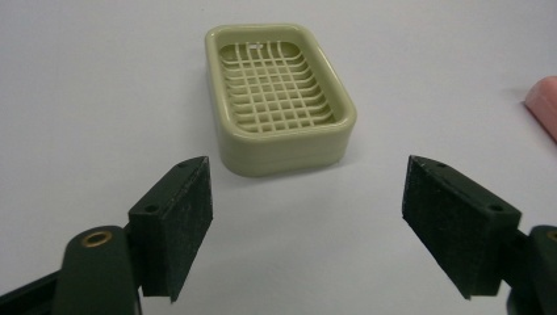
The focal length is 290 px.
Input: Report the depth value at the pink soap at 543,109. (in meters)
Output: roughly 0.228 m
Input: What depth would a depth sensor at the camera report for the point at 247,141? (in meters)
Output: roughly 0.159 m
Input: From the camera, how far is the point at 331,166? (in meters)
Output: roughly 0.189 m
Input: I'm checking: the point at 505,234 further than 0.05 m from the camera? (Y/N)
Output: Y
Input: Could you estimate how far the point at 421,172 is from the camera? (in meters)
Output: roughly 0.089 m
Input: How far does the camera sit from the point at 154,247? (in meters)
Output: roughly 0.067 m
